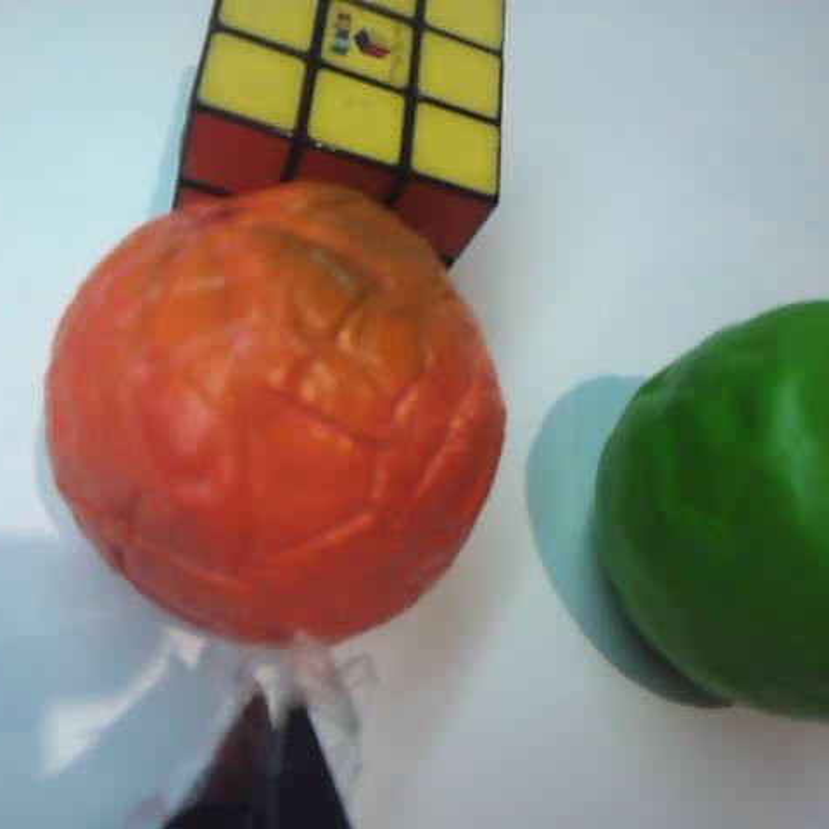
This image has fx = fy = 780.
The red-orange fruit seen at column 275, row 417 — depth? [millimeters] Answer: Around 98 mm.
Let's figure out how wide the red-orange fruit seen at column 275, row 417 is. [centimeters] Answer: Around 6.6 cm.
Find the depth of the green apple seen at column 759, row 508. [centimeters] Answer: Around 13.1 cm.
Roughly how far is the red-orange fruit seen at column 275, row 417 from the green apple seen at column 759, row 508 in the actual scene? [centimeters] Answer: Around 8.6 cm.
